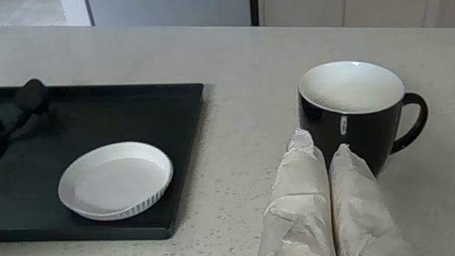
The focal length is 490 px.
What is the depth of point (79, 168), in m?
0.468
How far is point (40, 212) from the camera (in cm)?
44.1
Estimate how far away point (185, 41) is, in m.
0.681
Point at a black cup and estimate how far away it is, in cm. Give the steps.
Pixel: (355, 97)
Edges: (318, 67), (394, 152)
Span in the image = √((394 − 318)² + (152 − 67)²) = 114 px
True span ≈ 10.5 cm
Depth = focal length × true span ÷ span in the image = 490 × 10.5 ÷ 114 = 45.1 cm
